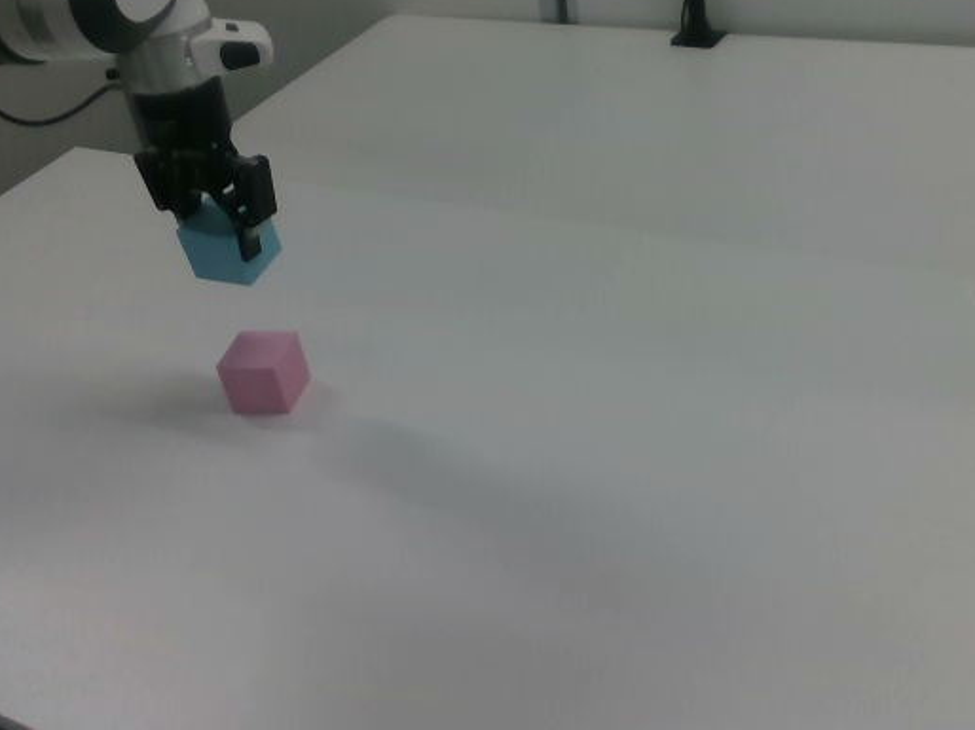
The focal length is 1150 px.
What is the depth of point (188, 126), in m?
1.00
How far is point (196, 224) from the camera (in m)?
1.10
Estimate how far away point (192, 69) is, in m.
0.97
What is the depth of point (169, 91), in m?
0.99
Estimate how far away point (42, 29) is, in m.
0.86
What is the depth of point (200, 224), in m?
1.10
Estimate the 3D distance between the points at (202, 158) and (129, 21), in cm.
18.5
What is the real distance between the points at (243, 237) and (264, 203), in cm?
4.0
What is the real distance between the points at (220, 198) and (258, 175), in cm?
4.4
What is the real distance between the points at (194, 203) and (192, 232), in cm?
2.7
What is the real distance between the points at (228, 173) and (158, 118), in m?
0.08
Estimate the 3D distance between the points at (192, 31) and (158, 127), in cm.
9.3
